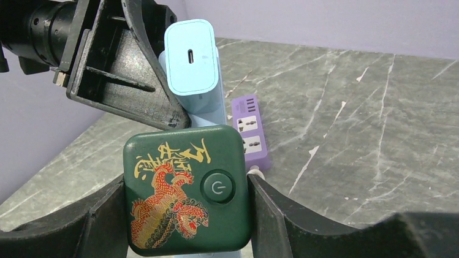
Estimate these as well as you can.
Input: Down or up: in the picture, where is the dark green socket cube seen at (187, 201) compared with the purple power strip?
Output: down
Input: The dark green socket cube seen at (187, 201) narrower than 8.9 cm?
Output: yes
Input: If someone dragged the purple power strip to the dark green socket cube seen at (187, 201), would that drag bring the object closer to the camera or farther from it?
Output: closer
